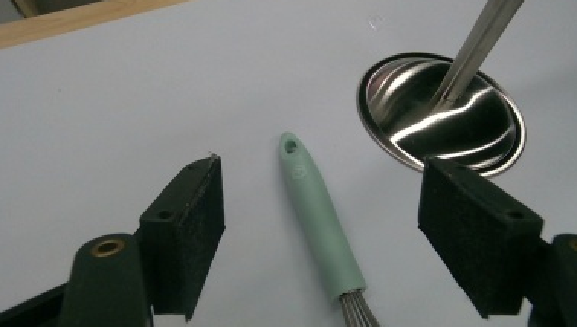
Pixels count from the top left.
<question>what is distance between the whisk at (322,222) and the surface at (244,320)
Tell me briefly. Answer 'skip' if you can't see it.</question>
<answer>Just about 74 mm.</answer>
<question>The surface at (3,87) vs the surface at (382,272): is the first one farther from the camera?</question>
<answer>Yep.</answer>
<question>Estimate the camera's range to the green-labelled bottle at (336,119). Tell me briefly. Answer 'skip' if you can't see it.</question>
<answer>skip</answer>
